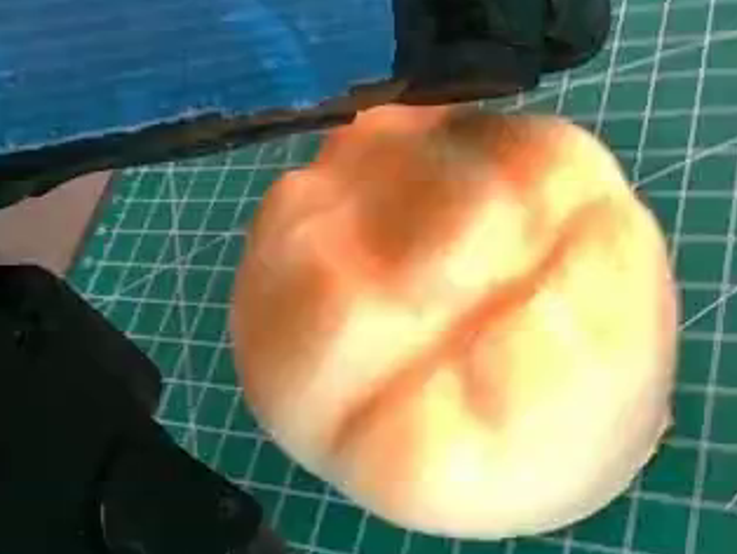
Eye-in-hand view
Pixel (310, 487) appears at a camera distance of 0.179 m.
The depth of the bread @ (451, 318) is 0.136 m.
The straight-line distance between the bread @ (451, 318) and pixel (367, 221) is 0.021 m.
